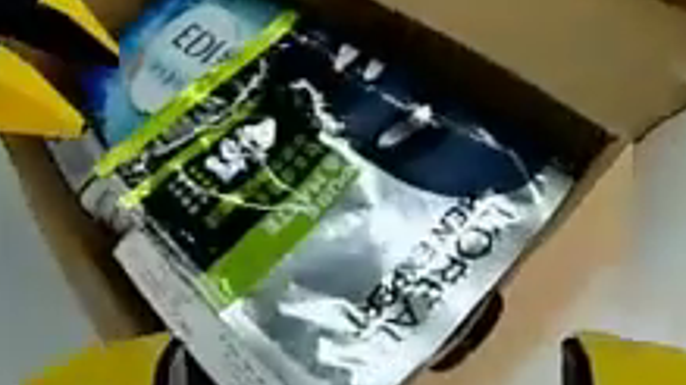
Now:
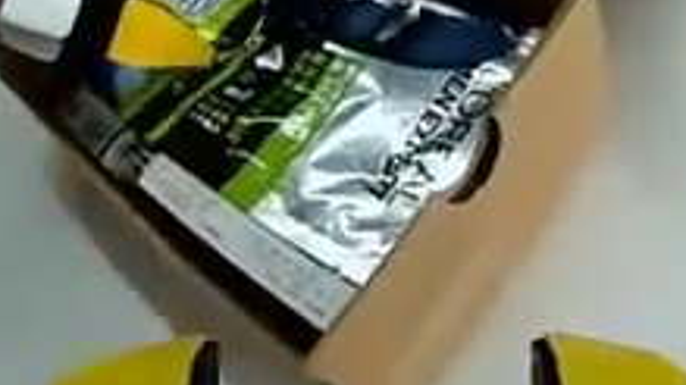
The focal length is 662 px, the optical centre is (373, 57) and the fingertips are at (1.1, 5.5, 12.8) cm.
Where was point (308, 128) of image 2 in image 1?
[293, 231]
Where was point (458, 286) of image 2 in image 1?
out of view
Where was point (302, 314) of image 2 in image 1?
out of view
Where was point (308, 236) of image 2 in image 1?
[282, 357]
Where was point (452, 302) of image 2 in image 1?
out of view
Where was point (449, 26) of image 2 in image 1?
[458, 145]
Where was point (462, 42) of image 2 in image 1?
[470, 166]
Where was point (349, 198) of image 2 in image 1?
[328, 324]
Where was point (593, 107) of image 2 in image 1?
[602, 251]
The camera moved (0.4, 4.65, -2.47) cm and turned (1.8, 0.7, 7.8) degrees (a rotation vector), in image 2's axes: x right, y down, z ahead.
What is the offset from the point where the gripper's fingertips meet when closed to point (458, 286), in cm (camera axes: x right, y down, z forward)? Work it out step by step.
Match in image 1: out of view, so can't triangulate
Estimated depth ≈ 21.2 cm
Right of the camera ≈ 2.9 cm
Down from the camera ≈ 7.7 cm
From the fingertips = (right, down, depth) - fingertips = (2.9, 7.7, 21.2) - (1.1, 5.5, 12.8) = (1.8, 2.2, 8.4) cm
Between the fingers? no
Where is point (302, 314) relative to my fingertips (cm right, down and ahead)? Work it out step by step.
Match in image 1: out of view, so can't triangulate
Estimated depth ≈ 20.0 cm
Right of the camera ≈ -2.3 cm
Down from the camera ≈ 8.3 cm
From the fingertips = (right, down, depth) - fingertips = (-2.3, 8.3, 20.0) - (1.1, 5.5, 12.8) = (-3.4, 2.8, 7.2) cm
Between the fingers? no
